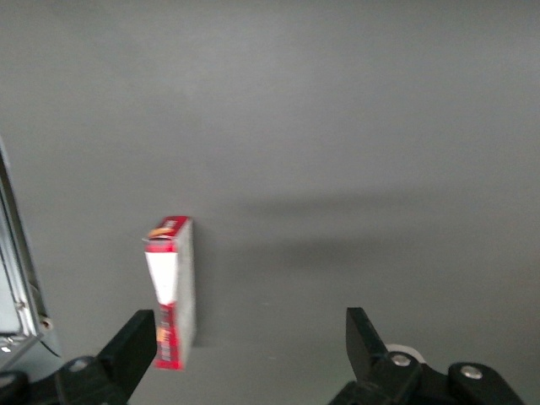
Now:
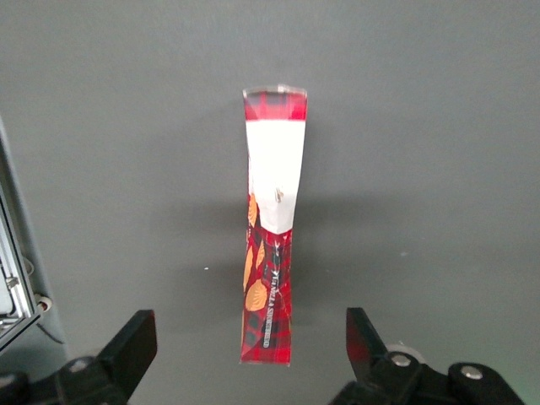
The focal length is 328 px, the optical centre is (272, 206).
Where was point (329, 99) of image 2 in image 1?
[210, 218]
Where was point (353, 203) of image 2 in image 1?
[231, 274]
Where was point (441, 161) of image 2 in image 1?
[280, 250]
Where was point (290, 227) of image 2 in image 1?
[171, 300]
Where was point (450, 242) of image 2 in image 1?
[293, 296]
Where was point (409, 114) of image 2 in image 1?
[257, 225]
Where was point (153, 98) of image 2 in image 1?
[110, 217]
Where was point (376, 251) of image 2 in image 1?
[248, 301]
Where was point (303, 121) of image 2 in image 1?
[172, 251]
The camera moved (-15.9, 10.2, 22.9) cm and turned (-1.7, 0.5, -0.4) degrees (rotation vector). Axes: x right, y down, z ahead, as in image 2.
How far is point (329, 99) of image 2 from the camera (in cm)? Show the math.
Same point in image 1: (210, 218)
Lens distortion: small
Without the rotation = (210, 218) rotated by (1.7, -0.5, 0.4) degrees = (207, 208)
Shift in x = 207 - 329 = -122 px
Pixels from centre = 207 - 272 = -65 px
Depth = (focal length * move right - pixels from centre * move ahead) / shift = (328 * (-15.9) - (-65) * 22.9) / (-122) = (-5215.2 - (-1488.5)) / (-122) = -3726.7 / (-122) = 30.5 cm
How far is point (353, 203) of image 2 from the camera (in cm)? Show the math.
Same point in image 1: (231, 274)
Lens distortion: small
Without the rotation = (231, 274) rotated by (1.7, -0.5, 0.4) degrees = (228, 264)
Shift in x = 228 - 353 = -125 px
Pixels from centre = 228 - 272 = -44 px
Depth = (focal length * move right - pixels from centre * move ahead) / shift = (328 * (-15.9) - (-44) * 22.9) / (-125) = (-5215.2 - (-1007.6)) / (-125) = -4207.6 / (-125) = 33.7 cm
